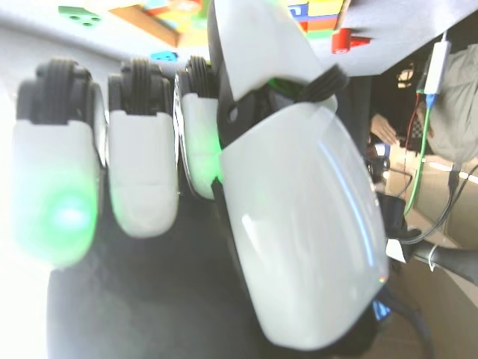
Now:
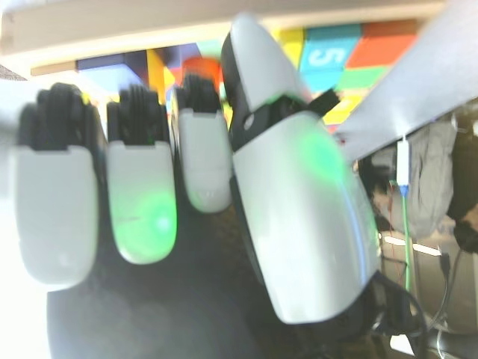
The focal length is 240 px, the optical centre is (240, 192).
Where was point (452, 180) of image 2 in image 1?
out of view
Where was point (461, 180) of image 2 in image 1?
out of view
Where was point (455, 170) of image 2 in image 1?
out of view
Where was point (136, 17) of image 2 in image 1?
out of view
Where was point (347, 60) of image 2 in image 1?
out of view
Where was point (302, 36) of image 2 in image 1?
out of view
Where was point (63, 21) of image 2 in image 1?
out of view
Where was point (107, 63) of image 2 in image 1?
out of view
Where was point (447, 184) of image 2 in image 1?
out of view
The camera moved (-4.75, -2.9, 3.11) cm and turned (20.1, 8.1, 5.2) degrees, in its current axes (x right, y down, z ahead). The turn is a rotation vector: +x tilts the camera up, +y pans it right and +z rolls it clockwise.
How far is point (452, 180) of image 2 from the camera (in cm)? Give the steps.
Same point in image 1: out of view, so can't triangulate
Depth by eye ≈ 137.2 cm
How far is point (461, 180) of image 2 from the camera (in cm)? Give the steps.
Same point in image 1: out of view, so can't triangulate
Depth by eye ≈ 137.8 cm
